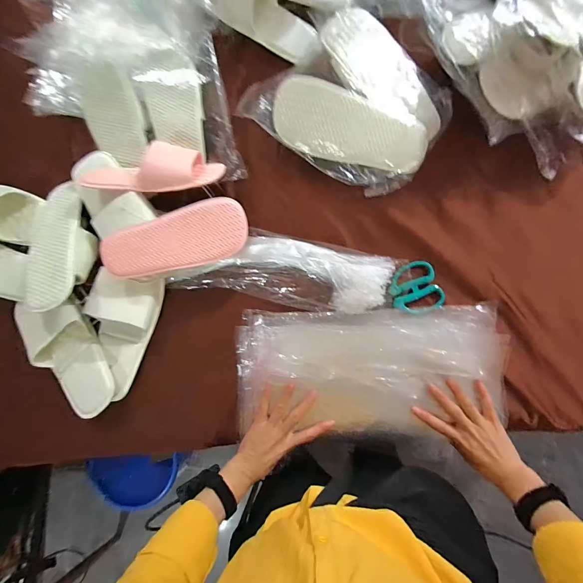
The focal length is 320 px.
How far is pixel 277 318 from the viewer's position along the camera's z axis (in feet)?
1.773

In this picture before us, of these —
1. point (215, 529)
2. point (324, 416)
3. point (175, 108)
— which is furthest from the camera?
point (175, 108)

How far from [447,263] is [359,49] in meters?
0.388

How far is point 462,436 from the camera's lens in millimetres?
494

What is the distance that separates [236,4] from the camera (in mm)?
585

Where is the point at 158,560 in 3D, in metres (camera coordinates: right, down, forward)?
(-0.147, 0.298, 0.350)

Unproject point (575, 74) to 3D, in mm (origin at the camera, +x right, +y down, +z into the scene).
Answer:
(416, -318, 462)

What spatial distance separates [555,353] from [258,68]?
0.759 meters

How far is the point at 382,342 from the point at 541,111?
44.1 cm

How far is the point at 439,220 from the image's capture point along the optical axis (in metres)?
0.556

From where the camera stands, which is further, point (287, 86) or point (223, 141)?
point (223, 141)

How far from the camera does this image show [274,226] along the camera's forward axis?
0.576 meters

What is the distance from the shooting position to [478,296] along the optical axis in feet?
1.721

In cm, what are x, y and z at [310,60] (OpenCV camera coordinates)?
(3.4, -41.3, 56.5)

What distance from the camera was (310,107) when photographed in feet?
1.734

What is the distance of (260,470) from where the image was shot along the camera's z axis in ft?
1.632

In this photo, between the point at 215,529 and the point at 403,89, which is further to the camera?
the point at 403,89

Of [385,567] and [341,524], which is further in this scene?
[341,524]

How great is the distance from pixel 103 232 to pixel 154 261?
105 mm

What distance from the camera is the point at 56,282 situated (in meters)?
0.467

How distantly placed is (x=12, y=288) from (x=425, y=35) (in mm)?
871

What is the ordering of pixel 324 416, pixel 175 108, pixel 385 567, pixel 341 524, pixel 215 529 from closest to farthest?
pixel 385 567, pixel 341 524, pixel 215 529, pixel 324 416, pixel 175 108

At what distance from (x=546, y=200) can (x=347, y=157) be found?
33.8cm
